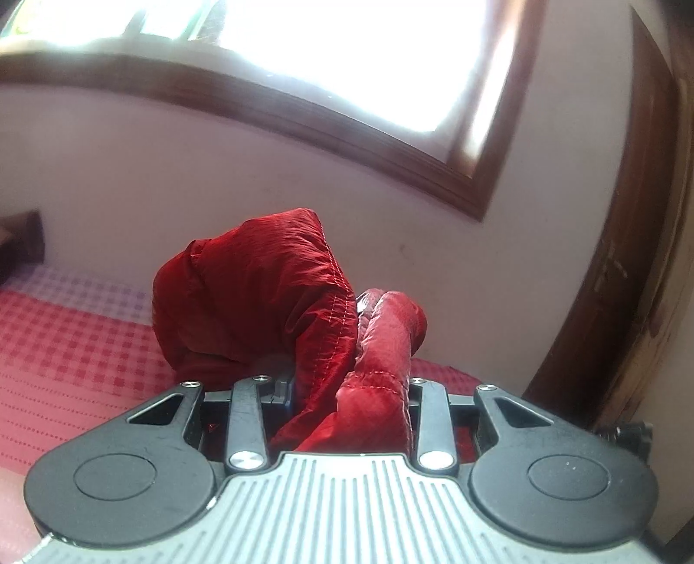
From the look of it, the spot at pixel (375,38) is 0.472 m from the camera.
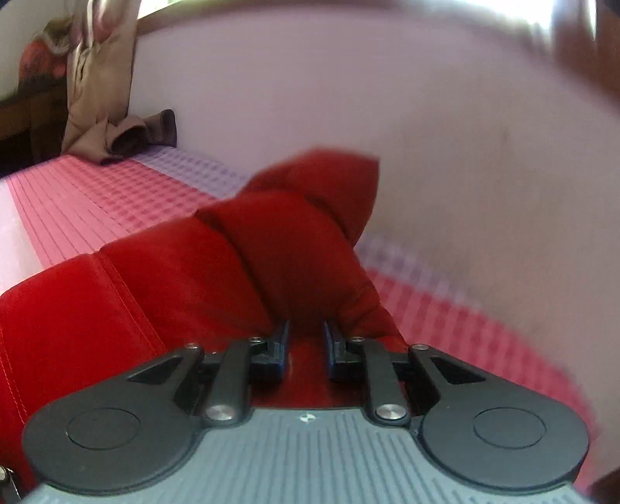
From the look of it, the spot at pixel (479,240) is 0.260 m from the camera.
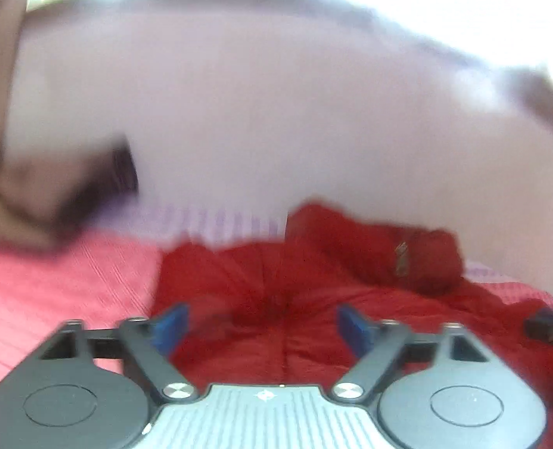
From the look of it, the spot at pixel (348,158) is 0.377 m from the camera.
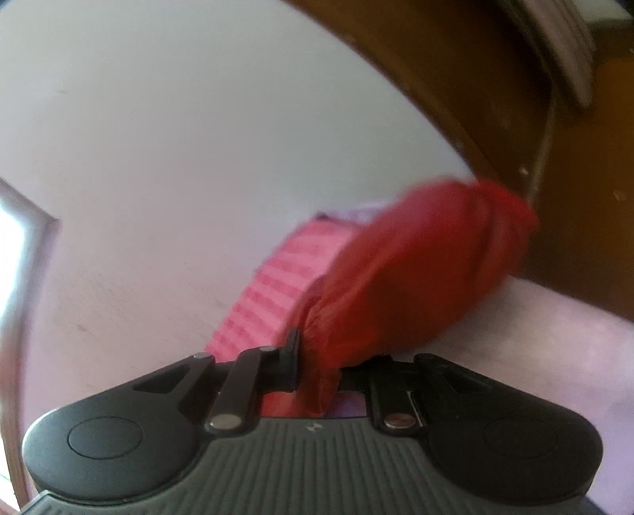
From the look of it, the spot at pixel (190,30) is 0.315 m from the camera.
